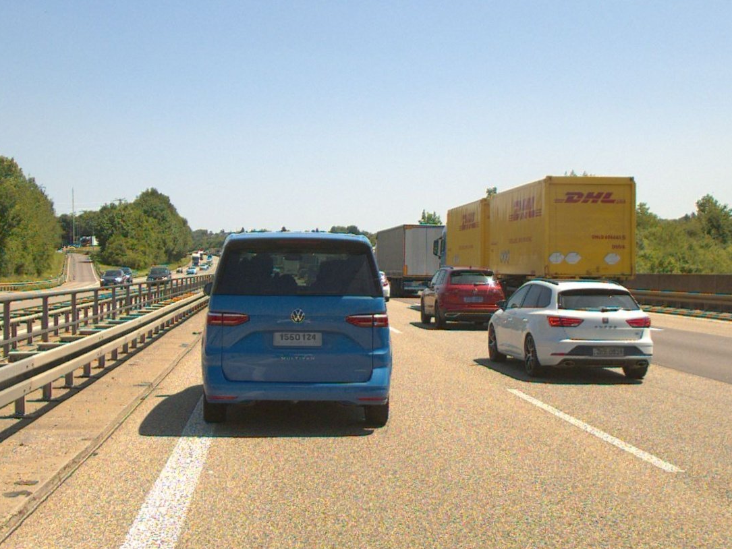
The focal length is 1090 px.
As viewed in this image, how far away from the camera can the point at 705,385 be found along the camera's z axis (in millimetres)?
15515

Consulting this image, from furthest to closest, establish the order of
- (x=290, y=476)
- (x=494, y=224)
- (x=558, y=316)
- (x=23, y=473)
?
(x=494, y=224) → (x=558, y=316) → (x=290, y=476) → (x=23, y=473)

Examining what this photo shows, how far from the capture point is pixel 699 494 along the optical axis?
784cm

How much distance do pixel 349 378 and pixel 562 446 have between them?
2038mm

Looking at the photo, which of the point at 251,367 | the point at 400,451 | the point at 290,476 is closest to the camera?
the point at 290,476

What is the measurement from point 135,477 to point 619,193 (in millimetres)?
24809

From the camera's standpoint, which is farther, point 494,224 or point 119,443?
point 494,224

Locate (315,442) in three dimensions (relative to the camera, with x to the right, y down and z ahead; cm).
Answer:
(-45, 143, 971)

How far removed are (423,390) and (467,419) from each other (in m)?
2.84

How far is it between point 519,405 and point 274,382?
12.0 feet

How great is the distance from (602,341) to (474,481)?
811 centimetres

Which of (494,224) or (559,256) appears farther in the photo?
(494,224)

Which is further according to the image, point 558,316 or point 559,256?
point 559,256

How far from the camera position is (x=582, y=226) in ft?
101

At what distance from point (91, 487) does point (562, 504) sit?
3.21 metres

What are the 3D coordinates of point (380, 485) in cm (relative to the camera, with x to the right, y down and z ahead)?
(10, 145, 786)

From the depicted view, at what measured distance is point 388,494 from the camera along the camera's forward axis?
7523 mm

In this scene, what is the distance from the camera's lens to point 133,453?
9186mm

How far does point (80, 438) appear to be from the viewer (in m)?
9.36

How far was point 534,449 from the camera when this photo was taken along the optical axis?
31.6 ft

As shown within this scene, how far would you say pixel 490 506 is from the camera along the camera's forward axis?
7279 mm

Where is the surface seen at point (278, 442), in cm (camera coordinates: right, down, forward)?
(-80, 145, 986)

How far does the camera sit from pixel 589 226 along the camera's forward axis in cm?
3079
